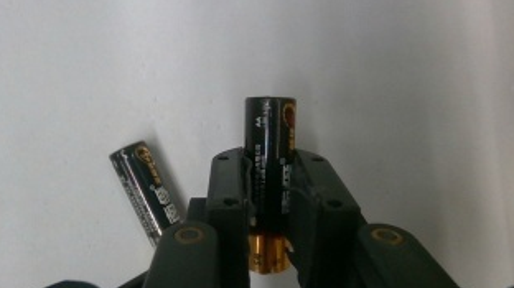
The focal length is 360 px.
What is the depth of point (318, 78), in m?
0.139
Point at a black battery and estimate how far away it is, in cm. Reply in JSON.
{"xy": [271, 139], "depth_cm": 8.8}
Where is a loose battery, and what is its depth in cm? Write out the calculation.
Position in the image: (149, 188)
Edges: (131, 200), (162, 185)
Size in the image = √((162 − 131)² + (200 − 185)²) = 34 px
Physical size ≈ 1.3 cm
Depth = focal length × physical size ÷ size in the image = 360 × 1.3 ÷ 34 = 13.8 cm
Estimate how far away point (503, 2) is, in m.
0.139
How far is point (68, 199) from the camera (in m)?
0.139
